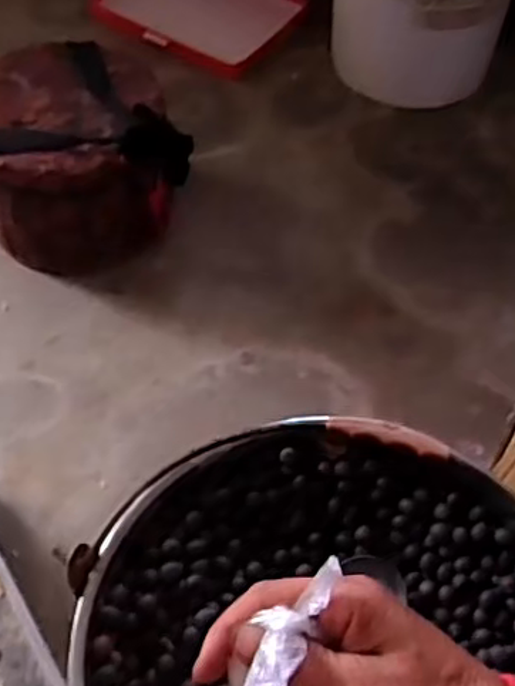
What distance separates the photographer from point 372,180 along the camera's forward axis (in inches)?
48.36

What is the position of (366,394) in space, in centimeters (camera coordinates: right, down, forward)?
(13.3, 6.4, 102.0)

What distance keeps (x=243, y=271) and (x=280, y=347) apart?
0.443ft

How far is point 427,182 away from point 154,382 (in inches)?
19.97

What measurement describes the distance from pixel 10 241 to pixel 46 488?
34.8 cm

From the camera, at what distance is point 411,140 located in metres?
1.27

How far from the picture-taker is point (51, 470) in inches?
36.72

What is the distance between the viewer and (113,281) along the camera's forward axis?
1.10 metres

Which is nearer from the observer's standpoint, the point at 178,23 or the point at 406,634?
the point at 406,634

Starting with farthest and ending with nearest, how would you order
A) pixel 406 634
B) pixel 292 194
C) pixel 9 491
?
pixel 292 194 > pixel 9 491 > pixel 406 634

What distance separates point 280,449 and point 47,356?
50.5 cm

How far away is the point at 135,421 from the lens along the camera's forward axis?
966 millimetres

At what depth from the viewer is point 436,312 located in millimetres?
1110

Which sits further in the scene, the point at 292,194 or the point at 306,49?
the point at 306,49

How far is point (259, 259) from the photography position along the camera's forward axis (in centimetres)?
115.2

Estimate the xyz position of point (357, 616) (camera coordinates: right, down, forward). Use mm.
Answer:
(42, 113, 345)

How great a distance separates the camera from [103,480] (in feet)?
3.01

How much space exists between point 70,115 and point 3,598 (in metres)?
0.57

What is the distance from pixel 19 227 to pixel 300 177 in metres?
0.42

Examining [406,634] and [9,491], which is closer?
[406,634]

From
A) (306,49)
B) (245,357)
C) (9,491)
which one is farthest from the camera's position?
(306,49)

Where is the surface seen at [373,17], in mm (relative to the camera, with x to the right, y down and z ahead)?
(172, -481, 1237)

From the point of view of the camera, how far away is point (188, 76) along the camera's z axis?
1310mm
